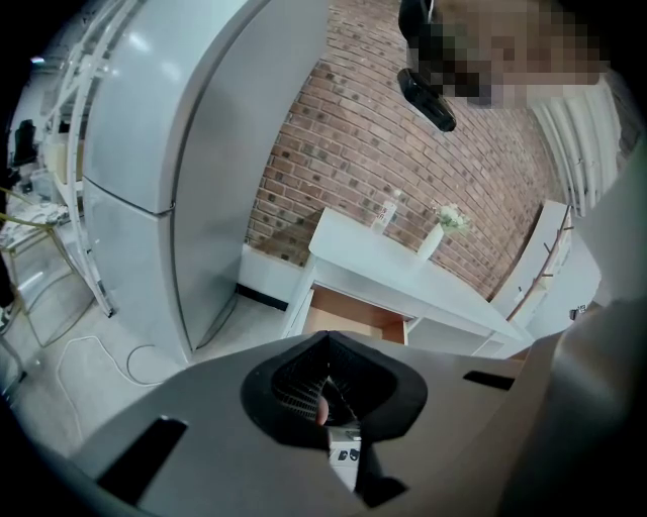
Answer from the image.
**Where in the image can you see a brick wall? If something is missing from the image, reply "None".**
354,141

